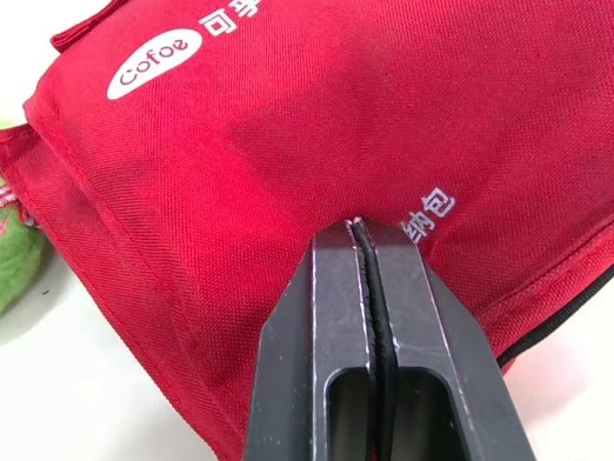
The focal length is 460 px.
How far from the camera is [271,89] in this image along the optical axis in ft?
0.374

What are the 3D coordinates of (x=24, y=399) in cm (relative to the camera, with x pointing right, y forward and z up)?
(-7.2, 11.8, -4.3)

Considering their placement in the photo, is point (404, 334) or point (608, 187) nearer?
point (404, 334)

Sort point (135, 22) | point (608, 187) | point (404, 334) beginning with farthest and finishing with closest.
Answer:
1. point (135, 22)
2. point (608, 187)
3. point (404, 334)

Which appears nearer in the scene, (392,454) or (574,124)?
(392,454)

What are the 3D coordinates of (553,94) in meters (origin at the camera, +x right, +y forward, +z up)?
(0.050, 0.092, 0.028)

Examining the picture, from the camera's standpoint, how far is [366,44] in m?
0.108

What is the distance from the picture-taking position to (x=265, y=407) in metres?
0.056

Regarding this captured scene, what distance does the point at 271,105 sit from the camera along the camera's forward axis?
0.113m

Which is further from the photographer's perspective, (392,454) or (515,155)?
(515,155)

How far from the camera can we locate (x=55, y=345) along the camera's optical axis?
125 mm

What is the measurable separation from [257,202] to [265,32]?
0.048 m

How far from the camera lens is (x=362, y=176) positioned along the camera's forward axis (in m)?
0.105

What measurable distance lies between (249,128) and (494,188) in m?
0.059

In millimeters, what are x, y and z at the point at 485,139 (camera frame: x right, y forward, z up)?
(38, 96, 19)

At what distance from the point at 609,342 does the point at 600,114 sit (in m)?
0.064

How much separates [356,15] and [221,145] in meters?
0.046

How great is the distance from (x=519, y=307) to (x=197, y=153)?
0.259 feet

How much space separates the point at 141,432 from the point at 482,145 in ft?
0.334

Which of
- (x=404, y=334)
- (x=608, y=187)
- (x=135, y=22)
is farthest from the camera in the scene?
(x=135, y=22)

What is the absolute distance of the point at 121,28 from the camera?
5.36 inches

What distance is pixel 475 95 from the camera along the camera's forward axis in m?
0.098

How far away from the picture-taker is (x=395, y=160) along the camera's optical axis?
0.338 ft
